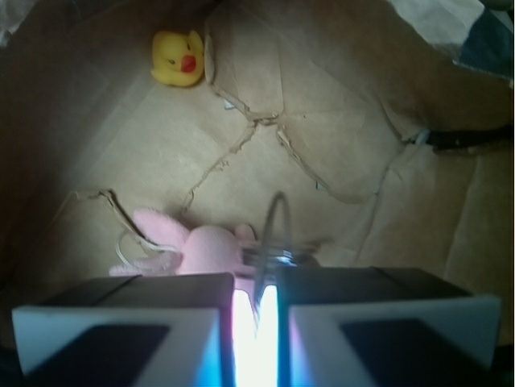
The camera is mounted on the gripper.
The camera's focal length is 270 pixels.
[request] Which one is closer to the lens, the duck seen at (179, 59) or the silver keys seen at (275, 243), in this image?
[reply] The duck.
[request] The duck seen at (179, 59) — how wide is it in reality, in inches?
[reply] 1.2 inches.
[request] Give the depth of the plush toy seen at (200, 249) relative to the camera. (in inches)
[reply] 5.3 inches.
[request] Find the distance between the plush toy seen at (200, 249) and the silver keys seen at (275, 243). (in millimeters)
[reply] 55 millimeters.
